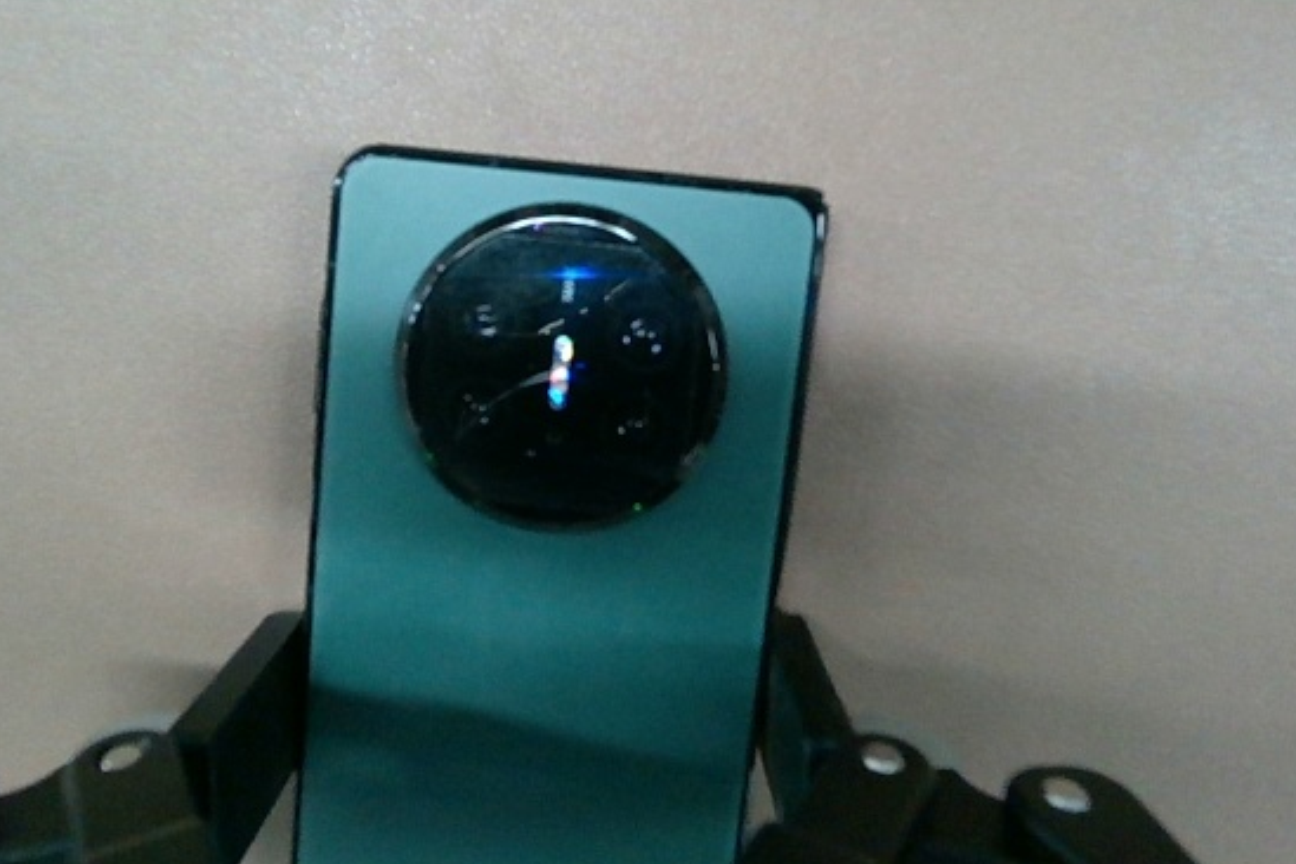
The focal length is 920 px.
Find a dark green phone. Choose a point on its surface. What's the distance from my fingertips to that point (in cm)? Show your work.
Where the fingertips would meet: at (540, 650), depth ≈ 16.4 cm
Dark green phone: at (560, 378), depth ≈ 12.6 cm
Ahead = object depth − fingertip depth = 12.6 − 16.4 = -3.8 cm
Right of the fingertips ≈ 0.5 cm
Down from the fingertips ≈ -5.1 cm
Distance = √(ahead² + right² + down²) = √((-3.8)² + 0.5² + (-5.1)²) = 6.4 cm
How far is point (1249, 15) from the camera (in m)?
0.14
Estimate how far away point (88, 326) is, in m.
0.14
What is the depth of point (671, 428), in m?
0.13
